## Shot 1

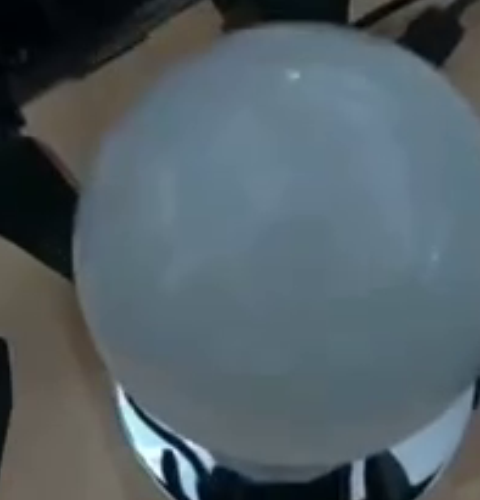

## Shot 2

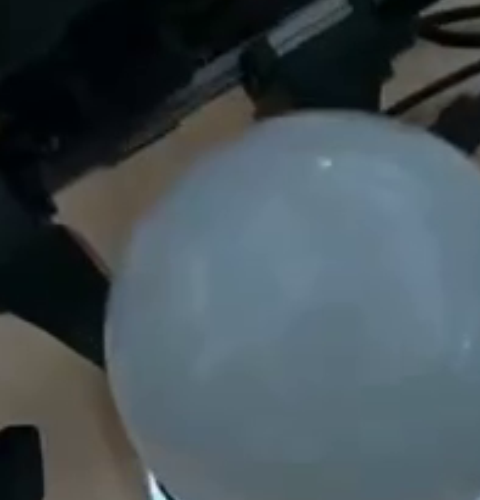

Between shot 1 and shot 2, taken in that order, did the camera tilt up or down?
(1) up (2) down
1

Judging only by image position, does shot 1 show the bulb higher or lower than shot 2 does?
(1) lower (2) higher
2

